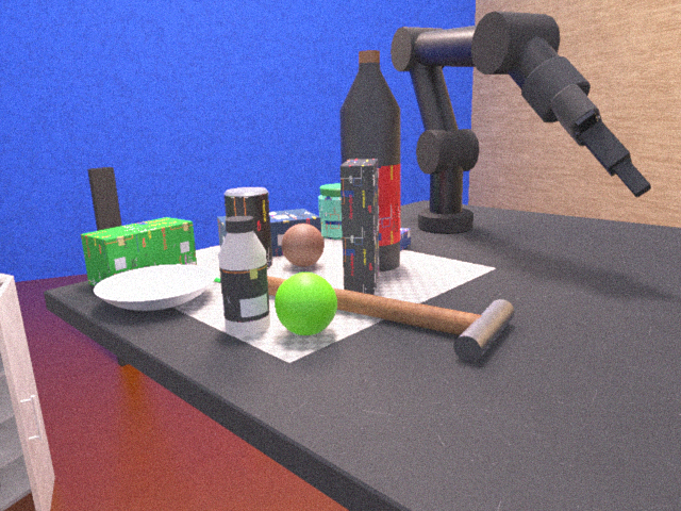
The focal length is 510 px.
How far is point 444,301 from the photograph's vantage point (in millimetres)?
635

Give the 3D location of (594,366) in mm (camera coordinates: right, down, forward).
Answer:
(230, 101, 465)

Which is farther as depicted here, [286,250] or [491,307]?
[286,250]

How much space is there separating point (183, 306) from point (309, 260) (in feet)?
0.672

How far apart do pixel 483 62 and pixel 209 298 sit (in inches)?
20.05

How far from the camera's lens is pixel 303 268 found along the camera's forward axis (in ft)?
2.590

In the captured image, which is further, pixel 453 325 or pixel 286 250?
pixel 286 250

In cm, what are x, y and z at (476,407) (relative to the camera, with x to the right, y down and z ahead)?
(10.8, 12.0, 40.7)

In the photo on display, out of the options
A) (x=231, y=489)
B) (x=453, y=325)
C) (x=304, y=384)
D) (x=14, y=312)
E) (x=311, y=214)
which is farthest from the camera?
(x=231, y=489)

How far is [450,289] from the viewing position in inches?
26.76

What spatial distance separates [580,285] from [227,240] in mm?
460

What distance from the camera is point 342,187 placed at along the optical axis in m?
0.627

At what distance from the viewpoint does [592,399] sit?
0.413 meters

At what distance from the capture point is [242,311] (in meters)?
0.547

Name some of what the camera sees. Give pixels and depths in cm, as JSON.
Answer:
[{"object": "bottle", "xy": [244, 279], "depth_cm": 53.8}, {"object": "bowl", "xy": [155, 286], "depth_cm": 70.7}, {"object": "box", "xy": [360, 225], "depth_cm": 63.6}]

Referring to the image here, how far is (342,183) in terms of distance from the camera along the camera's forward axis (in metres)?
0.625

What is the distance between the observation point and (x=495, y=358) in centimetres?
48.7

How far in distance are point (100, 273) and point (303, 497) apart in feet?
3.795
